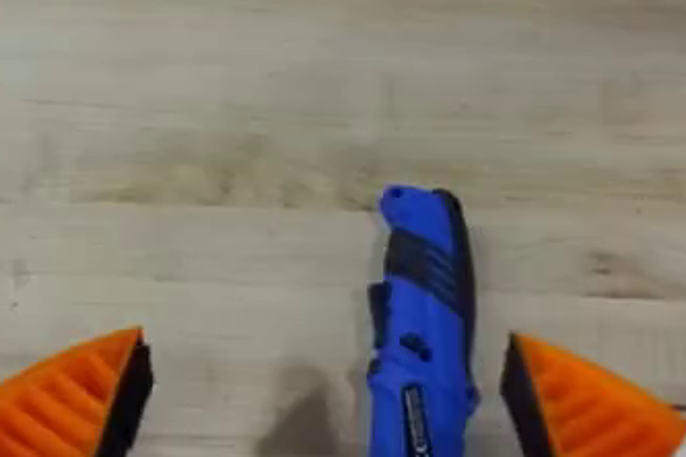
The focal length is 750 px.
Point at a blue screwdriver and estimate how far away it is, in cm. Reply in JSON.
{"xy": [421, 297], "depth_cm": 38.0}
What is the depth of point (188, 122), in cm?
45.3
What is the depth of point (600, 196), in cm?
42.7
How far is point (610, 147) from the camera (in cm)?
43.4
